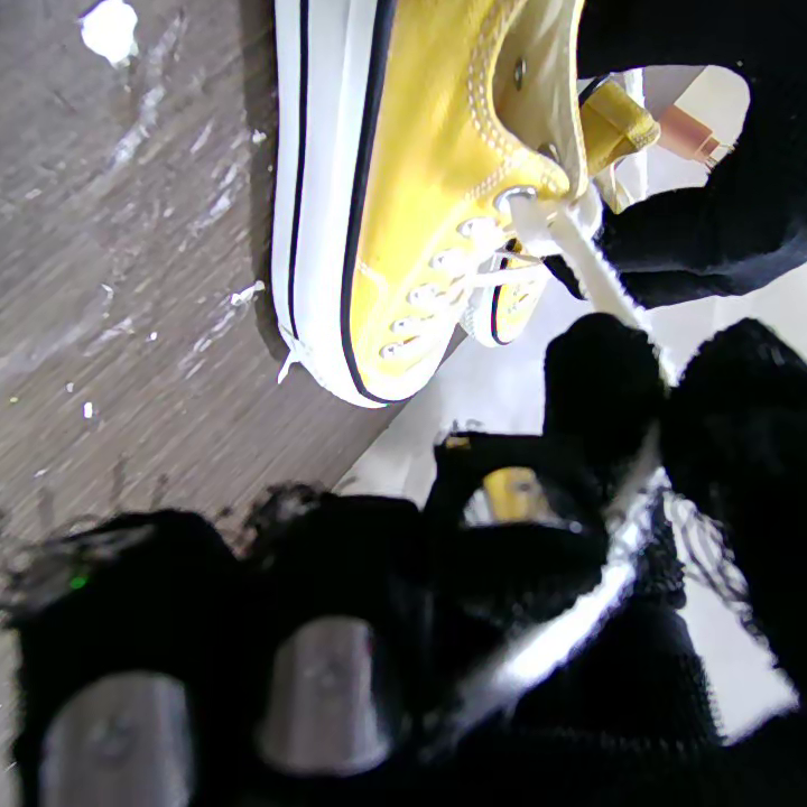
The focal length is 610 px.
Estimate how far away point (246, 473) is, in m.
0.32
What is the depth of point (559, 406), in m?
0.10
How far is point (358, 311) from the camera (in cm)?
21.2
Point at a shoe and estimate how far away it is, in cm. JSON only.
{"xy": [428, 138], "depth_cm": 16.0}
